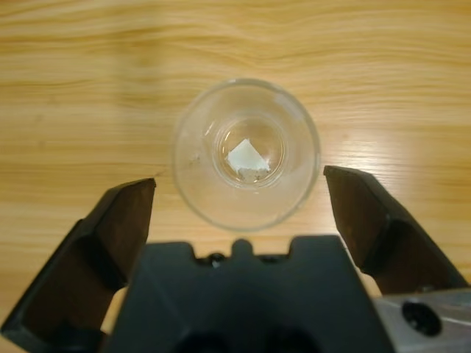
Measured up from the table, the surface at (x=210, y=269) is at 14.4 cm.
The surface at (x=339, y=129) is 0.0 cm above the table.
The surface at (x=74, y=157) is 0.0 cm above the table.
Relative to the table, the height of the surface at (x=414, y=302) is 14.5 cm.
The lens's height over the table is 18.8 cm.
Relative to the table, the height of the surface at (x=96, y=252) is 12.7 cm.
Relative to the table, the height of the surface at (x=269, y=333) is 15.6 cm.
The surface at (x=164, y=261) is 14.3 cm above the table.
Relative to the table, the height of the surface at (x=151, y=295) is 15.1 cm.
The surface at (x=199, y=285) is 14.8 cm above the table.
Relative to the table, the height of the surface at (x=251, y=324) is 15.5 cm.
